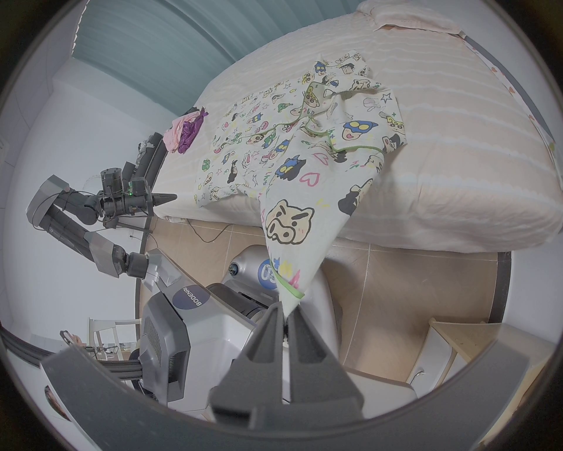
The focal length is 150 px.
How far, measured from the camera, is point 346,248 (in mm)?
595

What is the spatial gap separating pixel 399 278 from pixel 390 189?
45.5cm

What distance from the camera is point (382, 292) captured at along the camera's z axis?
1.571ft

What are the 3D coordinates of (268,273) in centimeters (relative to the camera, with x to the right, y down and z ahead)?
(-3.9, 14.7, 45.4)

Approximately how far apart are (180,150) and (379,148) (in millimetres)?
912

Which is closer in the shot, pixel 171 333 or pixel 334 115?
pixel 171 333

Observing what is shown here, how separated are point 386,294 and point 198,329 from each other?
0.602 m

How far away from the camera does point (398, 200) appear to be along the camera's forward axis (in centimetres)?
19.8

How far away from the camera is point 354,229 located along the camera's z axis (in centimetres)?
32.2

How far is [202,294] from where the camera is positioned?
0.264 metres

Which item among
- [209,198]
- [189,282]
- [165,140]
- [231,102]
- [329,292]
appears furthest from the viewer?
[165,140]

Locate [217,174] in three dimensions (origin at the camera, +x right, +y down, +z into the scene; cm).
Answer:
(-19.3, -15.6, 42.7)

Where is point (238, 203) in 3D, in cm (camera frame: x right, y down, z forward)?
(-11.1, -6.0, 39.0)

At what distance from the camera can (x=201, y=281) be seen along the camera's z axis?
103.1 centimetres

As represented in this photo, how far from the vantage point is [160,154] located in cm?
191.0

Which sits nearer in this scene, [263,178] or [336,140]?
[336,140]

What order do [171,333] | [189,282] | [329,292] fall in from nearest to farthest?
1. [171,333]
2. [189,282]
3. [329,292]

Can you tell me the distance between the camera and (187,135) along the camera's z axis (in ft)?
2.205

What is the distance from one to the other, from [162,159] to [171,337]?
9.110ft

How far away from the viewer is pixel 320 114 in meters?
0.282

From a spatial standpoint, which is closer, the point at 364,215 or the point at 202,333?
the point at 202,333

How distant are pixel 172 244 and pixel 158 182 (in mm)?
826

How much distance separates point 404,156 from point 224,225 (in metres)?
1.045
